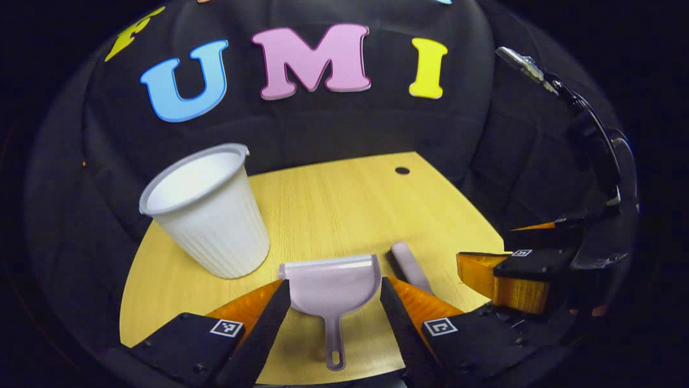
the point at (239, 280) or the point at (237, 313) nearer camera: The point at (237, 313).
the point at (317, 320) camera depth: 0.22 metres.
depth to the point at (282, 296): 0.12 metres.
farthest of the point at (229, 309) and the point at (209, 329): The point at (229, 309).
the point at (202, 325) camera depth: 0.06 metres.
